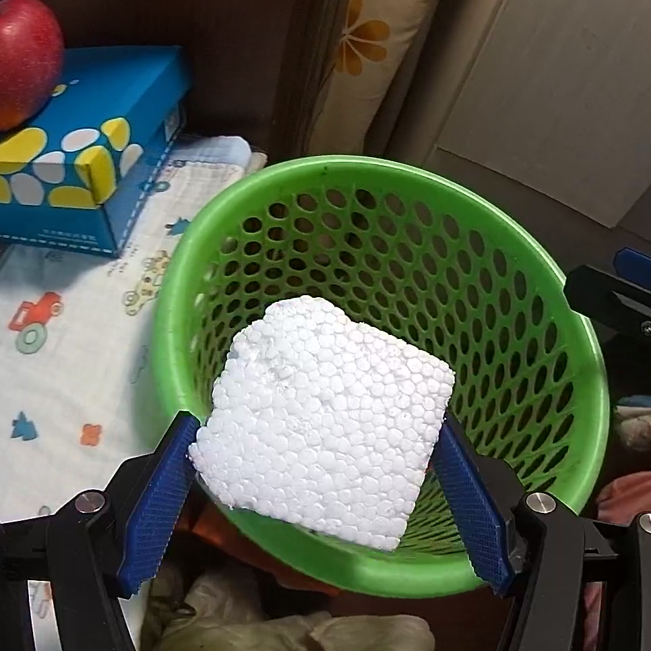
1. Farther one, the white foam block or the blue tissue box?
blue tissue box
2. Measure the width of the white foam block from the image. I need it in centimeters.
6.1
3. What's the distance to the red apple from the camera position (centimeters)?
14.8
